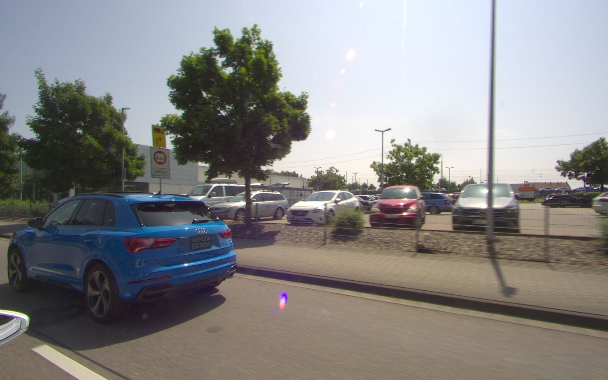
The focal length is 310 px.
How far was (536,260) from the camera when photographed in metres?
6.34

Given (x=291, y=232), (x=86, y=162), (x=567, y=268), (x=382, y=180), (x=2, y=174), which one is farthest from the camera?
(x=2, y=174)

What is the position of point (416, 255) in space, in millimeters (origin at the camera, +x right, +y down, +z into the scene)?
(2643, 1334, 7293)

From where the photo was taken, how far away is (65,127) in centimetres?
1643

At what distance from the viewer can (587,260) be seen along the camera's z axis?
6.13m

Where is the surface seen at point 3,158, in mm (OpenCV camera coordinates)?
(-27923, -3297, 28817)

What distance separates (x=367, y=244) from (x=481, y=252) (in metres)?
2.74

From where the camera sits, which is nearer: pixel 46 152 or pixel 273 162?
pixel 273 162

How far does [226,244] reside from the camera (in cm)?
383

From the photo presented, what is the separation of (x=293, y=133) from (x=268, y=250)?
182 inches

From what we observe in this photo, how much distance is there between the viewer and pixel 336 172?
55.6 m

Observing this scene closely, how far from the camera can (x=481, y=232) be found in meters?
9.81

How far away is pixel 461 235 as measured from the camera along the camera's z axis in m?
8.60

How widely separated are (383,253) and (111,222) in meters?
5.74

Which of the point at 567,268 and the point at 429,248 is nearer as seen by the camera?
the point at 567,268

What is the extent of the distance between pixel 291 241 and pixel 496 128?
6169 millimetres

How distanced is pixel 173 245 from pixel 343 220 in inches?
257

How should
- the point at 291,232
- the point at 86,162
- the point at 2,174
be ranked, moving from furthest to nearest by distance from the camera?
the point at 2,174 → the point at 86,162 → the point at 291,232

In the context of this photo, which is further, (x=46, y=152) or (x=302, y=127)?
(x=46, y=152)

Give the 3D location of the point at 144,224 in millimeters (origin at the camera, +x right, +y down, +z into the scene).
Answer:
(-1808, 305, 3507)

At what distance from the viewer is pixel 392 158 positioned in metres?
32.3

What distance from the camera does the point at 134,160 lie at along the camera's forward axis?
63.6 ft

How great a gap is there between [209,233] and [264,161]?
7533 millimetres
